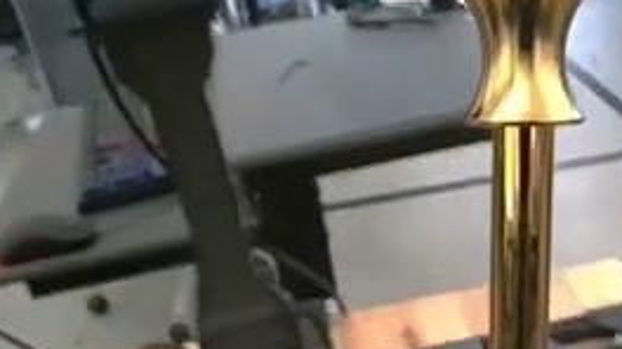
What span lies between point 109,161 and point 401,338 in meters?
0.547

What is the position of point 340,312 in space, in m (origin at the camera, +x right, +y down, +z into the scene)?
(0.035, 0.156, 0.855)

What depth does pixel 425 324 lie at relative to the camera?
31.72 inches

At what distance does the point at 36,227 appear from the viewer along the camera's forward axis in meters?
0.987

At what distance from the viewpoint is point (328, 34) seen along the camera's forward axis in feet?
4.413

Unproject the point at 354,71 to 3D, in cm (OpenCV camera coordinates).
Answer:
(6.8, -14.9, 114.3)

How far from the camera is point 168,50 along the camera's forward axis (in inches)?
20.98

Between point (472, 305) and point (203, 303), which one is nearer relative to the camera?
point (203, 303)

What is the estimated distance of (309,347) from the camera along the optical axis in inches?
29.17

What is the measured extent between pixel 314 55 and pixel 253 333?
2.281 ft

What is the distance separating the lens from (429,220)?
8.866ft

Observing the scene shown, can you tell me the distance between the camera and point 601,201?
2583mm

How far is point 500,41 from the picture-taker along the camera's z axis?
75 mm

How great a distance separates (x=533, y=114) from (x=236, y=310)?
56.7cm

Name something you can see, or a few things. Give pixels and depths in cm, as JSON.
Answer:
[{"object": "brass candle stick holder", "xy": [524, 69], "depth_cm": 7.4}]

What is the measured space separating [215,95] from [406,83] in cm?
28.4

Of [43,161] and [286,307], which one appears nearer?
[286,307]

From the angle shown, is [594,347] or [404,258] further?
[404,258]
